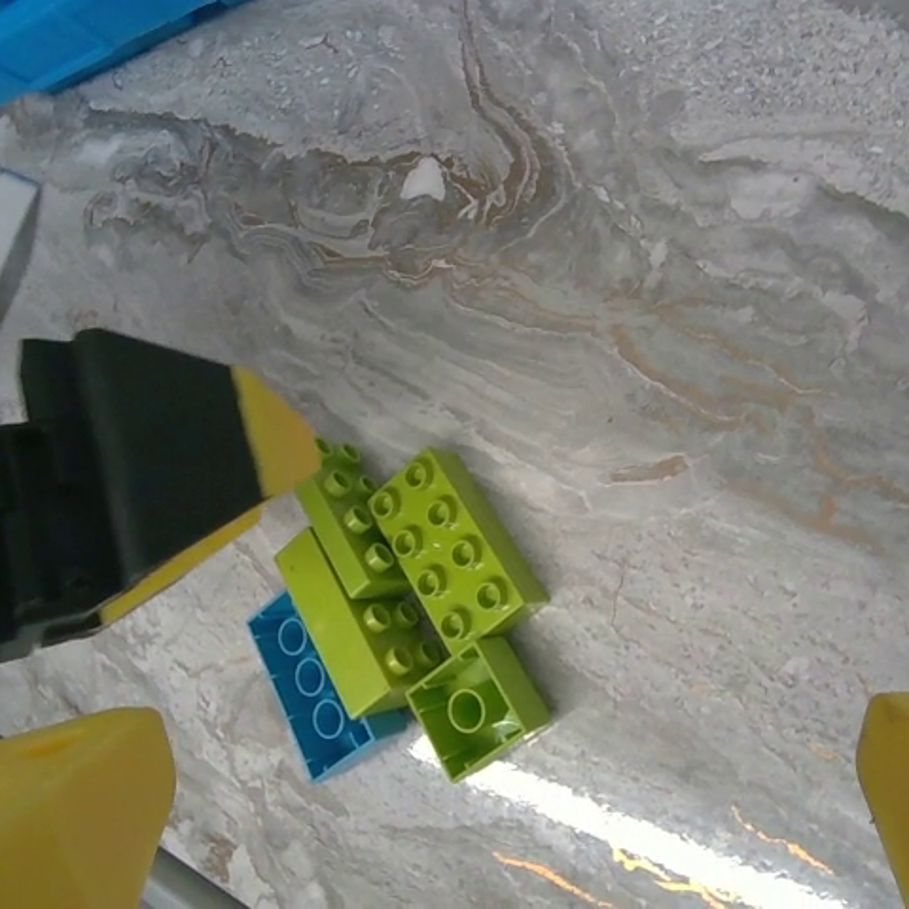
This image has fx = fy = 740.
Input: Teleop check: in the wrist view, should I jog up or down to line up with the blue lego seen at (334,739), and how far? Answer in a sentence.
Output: From the hand camera's perspective, the blue lego seen at (334,739) is offset from the gripper centerline by 0.124 m down.
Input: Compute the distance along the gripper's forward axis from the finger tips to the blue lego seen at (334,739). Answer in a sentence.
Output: The gripper's remaining advance to be level with the blue lego seen at (334,739) is 0.118 m.
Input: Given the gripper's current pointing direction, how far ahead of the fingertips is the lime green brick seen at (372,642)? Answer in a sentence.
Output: Measured along the approach axis, the fingertips are short of the lime green brick seen at (372,642) by 0.119 m.
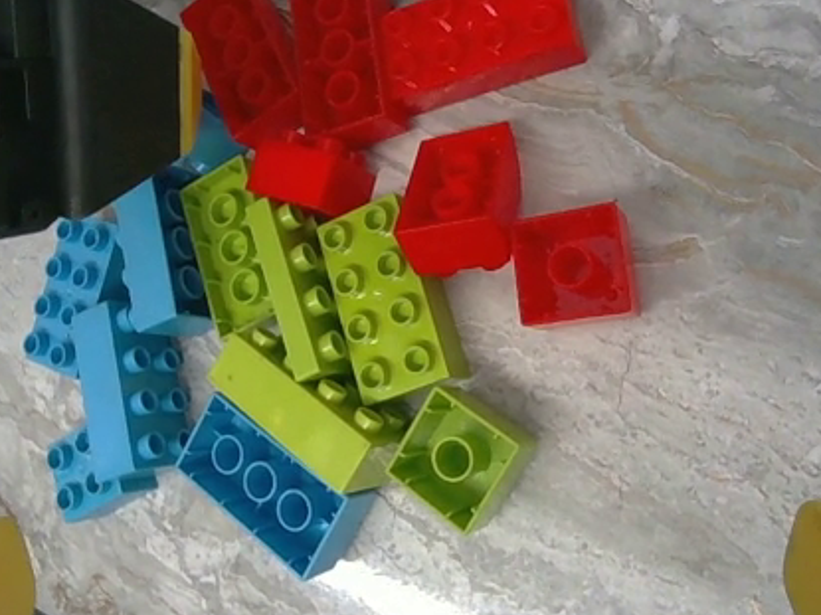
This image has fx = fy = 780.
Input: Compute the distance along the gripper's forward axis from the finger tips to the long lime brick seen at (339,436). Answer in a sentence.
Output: The gripper's remaining advance to be level with the long lime brick seen at (339,436) is 0.120 m.
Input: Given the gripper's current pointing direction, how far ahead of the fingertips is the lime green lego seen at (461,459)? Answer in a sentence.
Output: Measured along the approach axis, the fingertips are short of the lime green lego seen at (461,459) by 0.117 m.
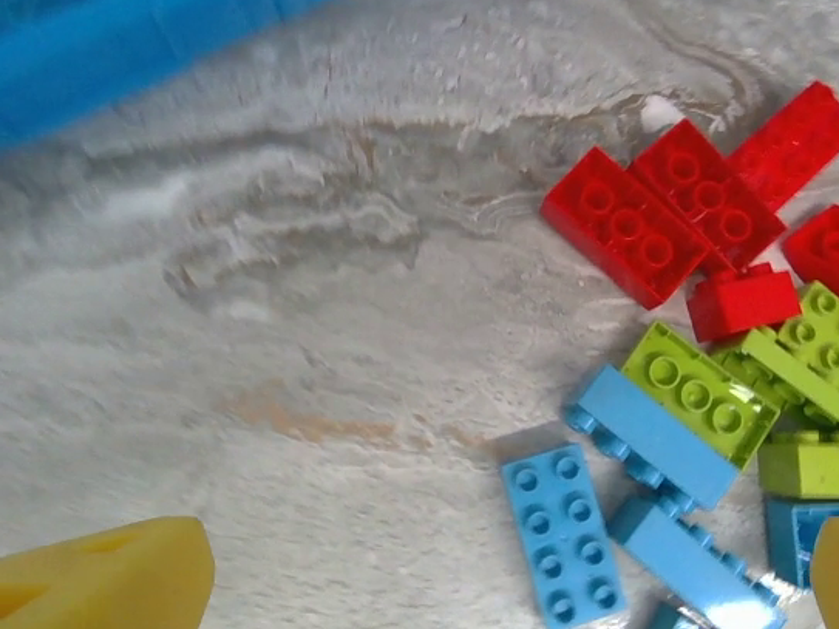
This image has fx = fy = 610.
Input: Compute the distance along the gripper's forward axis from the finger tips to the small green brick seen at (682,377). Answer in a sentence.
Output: The gripper's remaining advance to be level with the small green brick seen at (682,377) is 0.150 m.
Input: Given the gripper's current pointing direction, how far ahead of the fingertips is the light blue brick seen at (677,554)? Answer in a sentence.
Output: Measured along the approach axis, the fingertips are short of the light blue brick seen at (677,554) by 0.091 m.
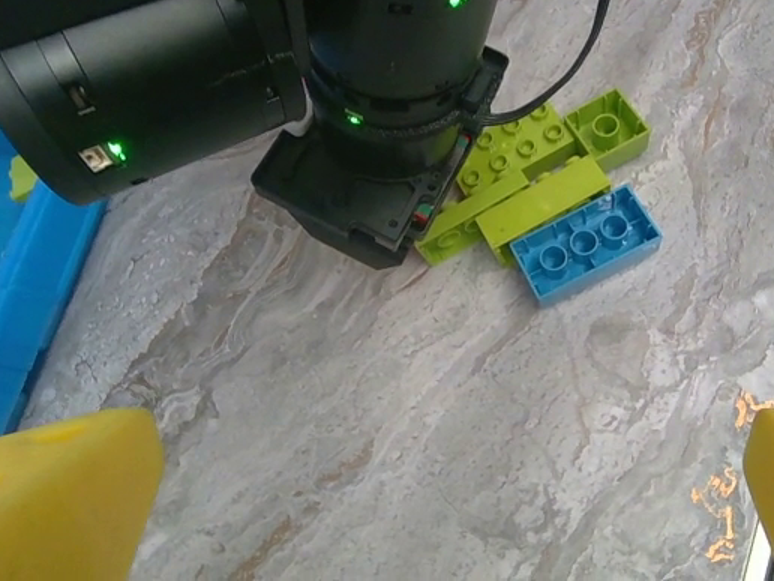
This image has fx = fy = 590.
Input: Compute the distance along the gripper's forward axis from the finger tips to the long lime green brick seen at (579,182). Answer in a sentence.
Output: The gripper's remaining advance to be level with the long lime green brick seen at (579,182) is 0.192 m.
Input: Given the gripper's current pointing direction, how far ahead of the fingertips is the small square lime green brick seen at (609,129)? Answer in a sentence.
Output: Measured along the approach axis, the fingertips are short of the small square lime green brick seen at (609,129) by 0.230 m.
